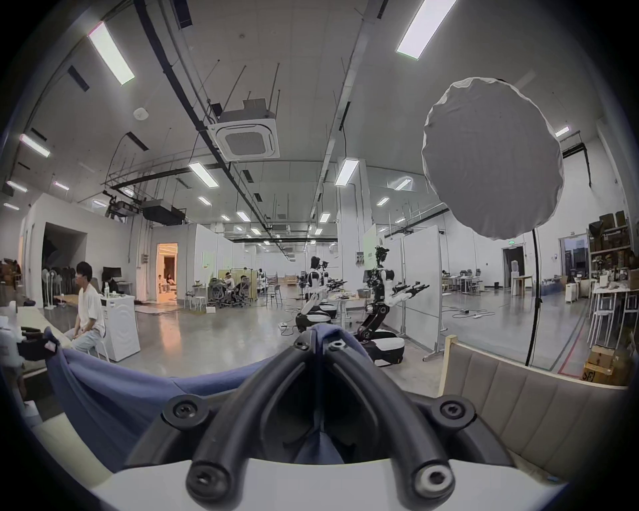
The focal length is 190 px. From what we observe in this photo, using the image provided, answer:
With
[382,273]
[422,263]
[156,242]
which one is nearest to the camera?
[382,273]

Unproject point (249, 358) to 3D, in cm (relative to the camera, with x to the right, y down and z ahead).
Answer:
(-102.4, 150.0, 239.8)

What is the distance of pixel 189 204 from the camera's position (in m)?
7.18

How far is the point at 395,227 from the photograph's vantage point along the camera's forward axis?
9164 mm

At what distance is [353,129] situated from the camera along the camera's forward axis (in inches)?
186.43

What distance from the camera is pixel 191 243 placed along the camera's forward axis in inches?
238.56

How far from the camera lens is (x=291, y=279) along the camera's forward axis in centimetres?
754.2

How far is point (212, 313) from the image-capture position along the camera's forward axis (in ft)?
16.48

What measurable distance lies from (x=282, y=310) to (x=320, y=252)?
3.02 m

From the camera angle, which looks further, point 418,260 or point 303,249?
point 303,249

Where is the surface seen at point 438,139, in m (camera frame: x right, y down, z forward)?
(0.649, -0.637, 0.776)

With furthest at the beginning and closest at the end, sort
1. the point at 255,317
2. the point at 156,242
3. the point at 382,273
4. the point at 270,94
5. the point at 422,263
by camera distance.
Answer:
the point at 156,242, the point at 255,317, the point at 270,94, the point at 422,263, the point at 382,273

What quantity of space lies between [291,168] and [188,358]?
6.68 m

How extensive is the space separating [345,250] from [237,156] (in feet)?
13.98

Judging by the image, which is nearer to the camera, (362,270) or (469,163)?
(469,163)

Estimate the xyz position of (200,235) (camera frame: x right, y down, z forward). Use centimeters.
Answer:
(-461.9, -79.9, 639.8)

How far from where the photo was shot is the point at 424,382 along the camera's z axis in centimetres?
153.7

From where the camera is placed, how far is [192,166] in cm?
315.2

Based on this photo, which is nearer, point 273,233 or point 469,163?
point 469,163

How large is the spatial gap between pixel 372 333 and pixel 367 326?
4.49 inches

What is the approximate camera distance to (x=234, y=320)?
14.706 feet

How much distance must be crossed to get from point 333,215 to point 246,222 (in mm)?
3806

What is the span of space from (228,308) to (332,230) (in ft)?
17.22
